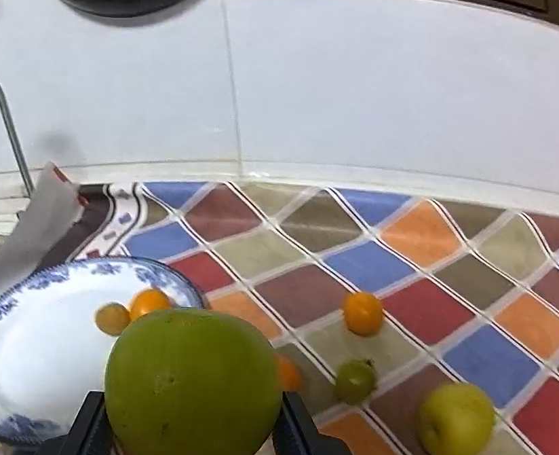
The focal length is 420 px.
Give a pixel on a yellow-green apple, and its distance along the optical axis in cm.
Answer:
(456, 422), 20.2 cm

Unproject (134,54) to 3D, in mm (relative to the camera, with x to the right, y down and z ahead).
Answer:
(-148, -195, 413)

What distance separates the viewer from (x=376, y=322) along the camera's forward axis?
307 millimetres

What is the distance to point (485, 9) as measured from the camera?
1.141 feet

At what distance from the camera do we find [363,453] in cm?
22.7

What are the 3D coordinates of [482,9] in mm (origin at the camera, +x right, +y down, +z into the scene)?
(212, -220, 344)

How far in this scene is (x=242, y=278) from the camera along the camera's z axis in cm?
37.9

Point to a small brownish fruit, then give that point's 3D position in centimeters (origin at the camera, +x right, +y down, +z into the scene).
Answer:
[112, 318], at (-12.7, 6.9, 29.8)

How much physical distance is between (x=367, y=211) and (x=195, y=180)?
0.191m

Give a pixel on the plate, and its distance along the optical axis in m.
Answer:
[31,358], 0.280 m

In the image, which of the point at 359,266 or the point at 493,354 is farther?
the point at 359,266

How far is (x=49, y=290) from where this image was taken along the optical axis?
0.351 m

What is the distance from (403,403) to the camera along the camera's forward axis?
10.21 inches

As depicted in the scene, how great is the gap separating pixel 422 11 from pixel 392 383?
1.099 ft

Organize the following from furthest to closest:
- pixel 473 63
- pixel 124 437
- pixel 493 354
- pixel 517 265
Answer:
pixel 517 265
pixel 473 63
pixel 493 354
pixel 124 437

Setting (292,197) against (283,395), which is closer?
(283,395)

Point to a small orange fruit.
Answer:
(150, 303)

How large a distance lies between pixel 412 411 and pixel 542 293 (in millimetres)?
217

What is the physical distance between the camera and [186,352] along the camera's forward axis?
0.096 metres

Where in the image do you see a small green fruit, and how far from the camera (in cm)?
[355, 379], 25.4 cm

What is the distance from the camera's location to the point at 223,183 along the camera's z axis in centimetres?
45.3

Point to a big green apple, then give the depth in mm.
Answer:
(192,393), 92 mm

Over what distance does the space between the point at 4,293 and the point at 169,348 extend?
0.339 meters
